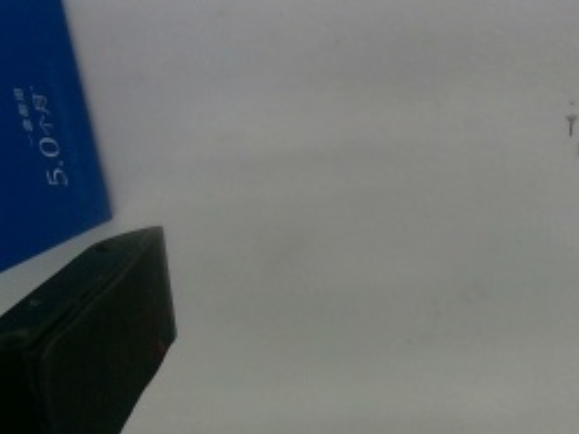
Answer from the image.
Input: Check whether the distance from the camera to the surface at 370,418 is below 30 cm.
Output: yes
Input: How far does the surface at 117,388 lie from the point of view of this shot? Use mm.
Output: Approximately 80 mm.
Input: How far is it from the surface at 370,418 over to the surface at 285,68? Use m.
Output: Somewhere around 0.15 m.
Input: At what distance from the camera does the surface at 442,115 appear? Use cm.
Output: I'd say 18 cm.
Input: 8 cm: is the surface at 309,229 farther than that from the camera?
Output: yes
